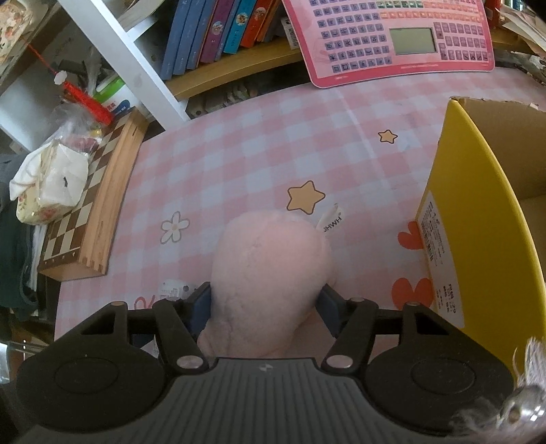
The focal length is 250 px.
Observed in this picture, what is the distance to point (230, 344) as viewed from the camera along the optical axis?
0.399ft

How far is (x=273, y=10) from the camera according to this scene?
276 mm

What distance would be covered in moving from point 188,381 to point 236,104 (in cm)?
35.9

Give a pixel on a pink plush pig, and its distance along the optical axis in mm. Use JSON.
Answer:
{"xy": [270, 273], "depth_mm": 121}

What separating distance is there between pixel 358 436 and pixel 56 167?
0.392m

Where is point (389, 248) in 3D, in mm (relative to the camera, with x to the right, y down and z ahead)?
(99, 17, 182)

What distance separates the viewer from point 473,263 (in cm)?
9.0

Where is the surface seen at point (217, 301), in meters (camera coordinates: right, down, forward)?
(-0.023, 0.038, 0.126)

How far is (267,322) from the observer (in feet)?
0.392

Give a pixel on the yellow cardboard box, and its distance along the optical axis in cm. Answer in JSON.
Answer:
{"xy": [478, 222], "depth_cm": 8.3}

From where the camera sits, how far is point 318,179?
9.17 inches

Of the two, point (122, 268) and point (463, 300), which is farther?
point (122, 268)

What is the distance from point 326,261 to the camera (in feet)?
0.425

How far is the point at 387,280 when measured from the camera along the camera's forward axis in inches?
6.79

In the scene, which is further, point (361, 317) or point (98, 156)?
point (98, 156)

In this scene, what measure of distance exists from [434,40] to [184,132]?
0.392 metres

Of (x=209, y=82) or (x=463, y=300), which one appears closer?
(x=463, y=300)

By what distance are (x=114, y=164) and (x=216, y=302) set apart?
300 mm

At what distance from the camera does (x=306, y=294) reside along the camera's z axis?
0.401 ft
